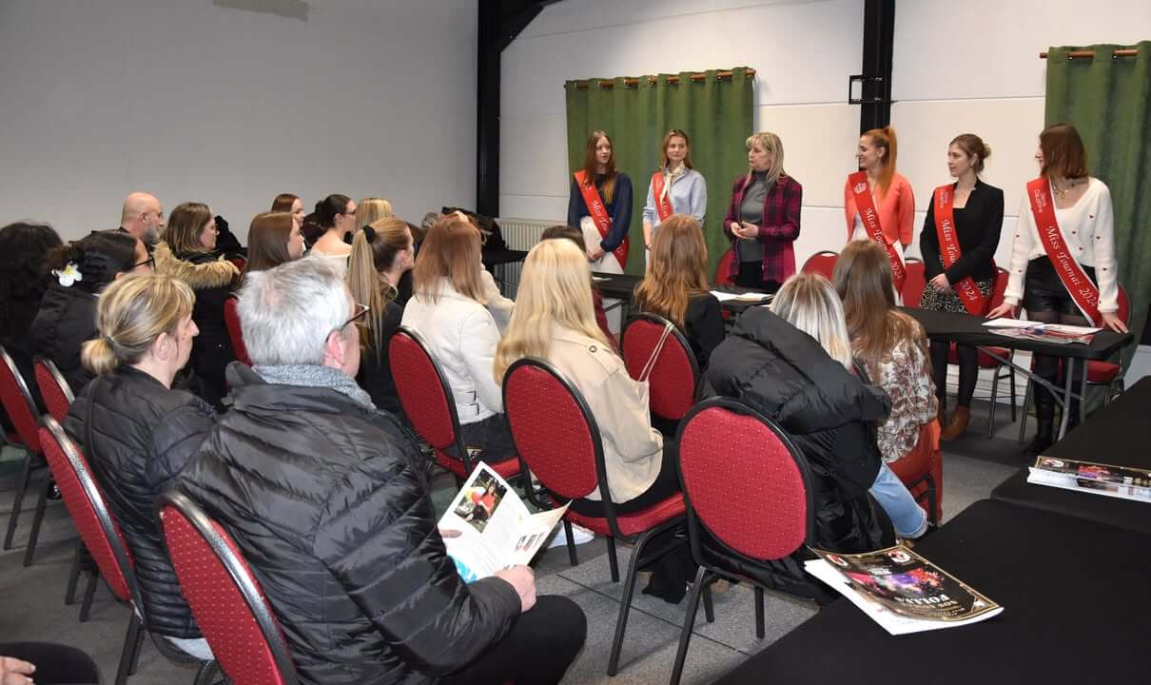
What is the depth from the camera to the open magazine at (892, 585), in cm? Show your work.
Edge pixels: (805, 561), (1002, 610)
True span parallel to the image plane ≈ 32.3 cm
Span in the image = √((1002 - 805)² + (610 - 561)²) = 203 px
Focal length ≈ 940 px
Depth = focal length · true span / span in the image = 940 · 32.3 / 203 = 149.6 cm
